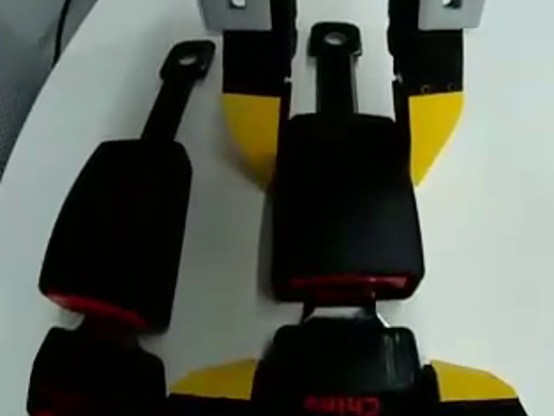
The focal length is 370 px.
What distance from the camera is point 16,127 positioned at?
0.232m

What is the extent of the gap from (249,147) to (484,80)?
0.484 ft

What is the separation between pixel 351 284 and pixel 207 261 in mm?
65

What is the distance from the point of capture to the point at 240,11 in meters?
0.112

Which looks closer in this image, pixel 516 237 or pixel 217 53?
pixel 516 237

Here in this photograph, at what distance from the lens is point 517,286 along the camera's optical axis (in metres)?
0.138

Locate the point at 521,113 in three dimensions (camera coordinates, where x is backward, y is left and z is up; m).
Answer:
(-0.175, -0.138, 0.053)

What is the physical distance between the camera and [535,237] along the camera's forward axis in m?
0.146

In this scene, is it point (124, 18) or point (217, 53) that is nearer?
point (217, 53)

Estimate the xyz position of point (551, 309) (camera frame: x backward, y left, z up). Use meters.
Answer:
(-0.131, -0.121, -0.049)

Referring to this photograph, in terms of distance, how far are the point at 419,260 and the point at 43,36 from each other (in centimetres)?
32.2

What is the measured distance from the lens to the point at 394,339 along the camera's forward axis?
11.2cm

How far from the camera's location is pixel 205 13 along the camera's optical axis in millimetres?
113

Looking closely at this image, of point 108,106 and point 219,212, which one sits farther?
point 108,106

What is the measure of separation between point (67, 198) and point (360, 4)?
0.213 metres

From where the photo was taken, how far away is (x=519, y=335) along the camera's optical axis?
12.9 cm

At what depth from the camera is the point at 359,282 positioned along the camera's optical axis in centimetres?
12.2

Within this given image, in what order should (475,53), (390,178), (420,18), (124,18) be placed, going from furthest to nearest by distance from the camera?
(124,18) > (475,53) > (390,178) > (420,18)

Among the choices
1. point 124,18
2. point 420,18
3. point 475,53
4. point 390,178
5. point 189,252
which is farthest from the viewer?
point 124,18

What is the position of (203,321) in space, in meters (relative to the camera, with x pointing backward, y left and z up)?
(-0.147, 0.031, -0.047)

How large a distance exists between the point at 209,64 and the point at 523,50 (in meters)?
0.207

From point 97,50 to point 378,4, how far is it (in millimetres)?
199

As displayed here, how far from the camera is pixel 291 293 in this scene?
0.131 metres
